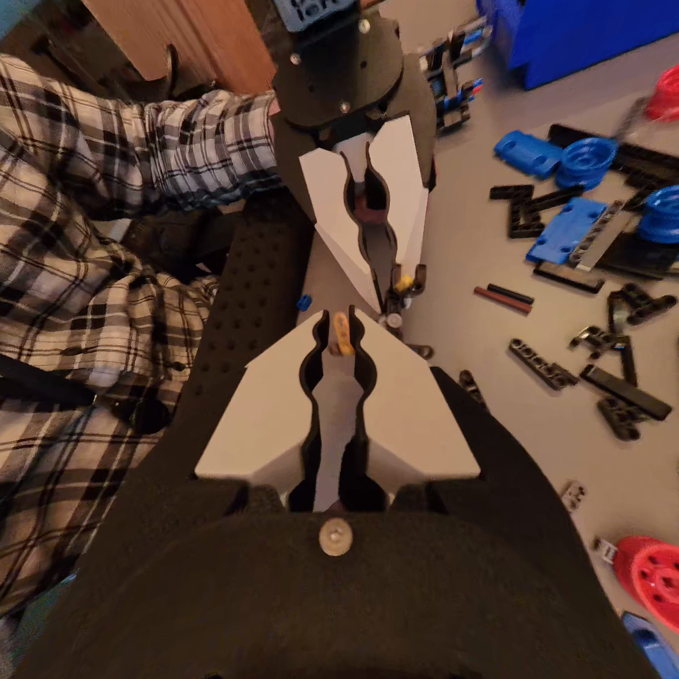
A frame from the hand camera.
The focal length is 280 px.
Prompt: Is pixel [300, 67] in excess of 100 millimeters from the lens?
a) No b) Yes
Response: b)

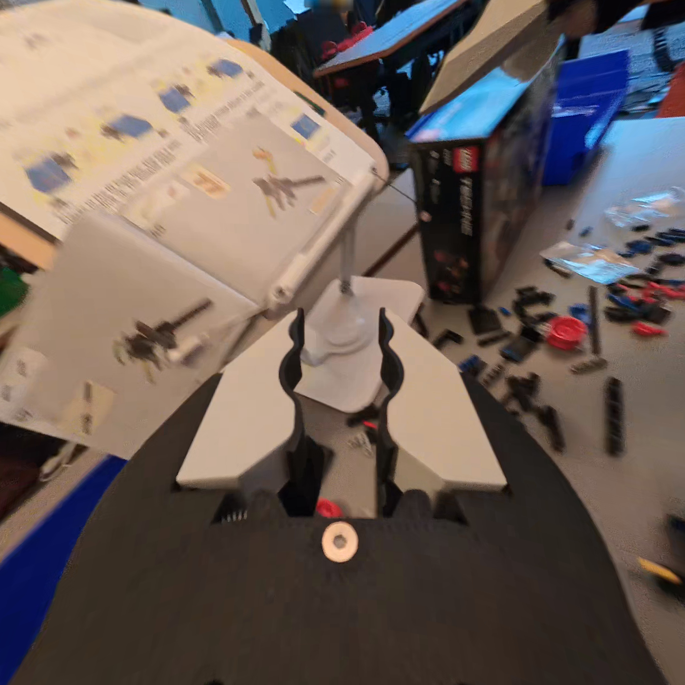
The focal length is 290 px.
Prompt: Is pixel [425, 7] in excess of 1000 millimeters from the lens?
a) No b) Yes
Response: b)

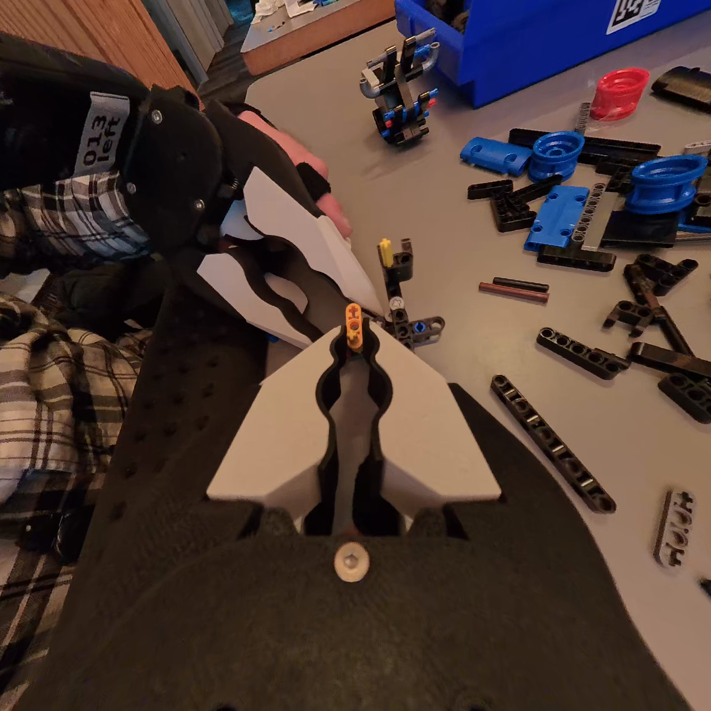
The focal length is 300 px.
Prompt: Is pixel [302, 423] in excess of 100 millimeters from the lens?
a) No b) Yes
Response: a)

